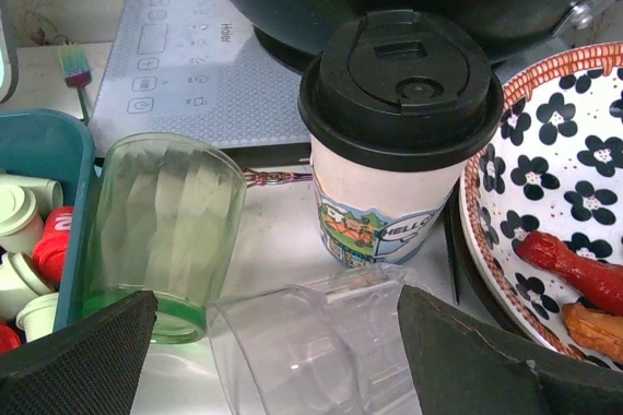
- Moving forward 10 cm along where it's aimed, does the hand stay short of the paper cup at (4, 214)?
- no
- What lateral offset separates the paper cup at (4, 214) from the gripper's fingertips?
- 14.8 cm to the left
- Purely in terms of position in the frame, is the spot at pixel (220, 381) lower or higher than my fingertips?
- lower
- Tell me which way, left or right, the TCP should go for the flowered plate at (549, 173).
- right
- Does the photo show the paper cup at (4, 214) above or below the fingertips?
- above
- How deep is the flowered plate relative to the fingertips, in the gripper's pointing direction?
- about 10.8 cm
